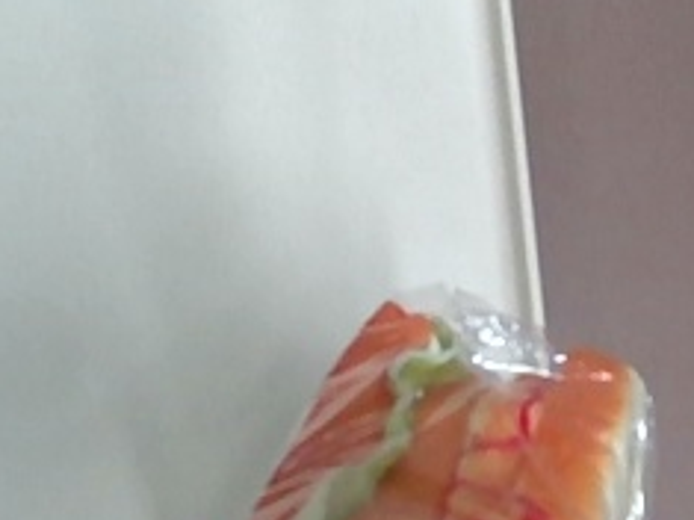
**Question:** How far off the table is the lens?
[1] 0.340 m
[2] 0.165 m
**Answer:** 1

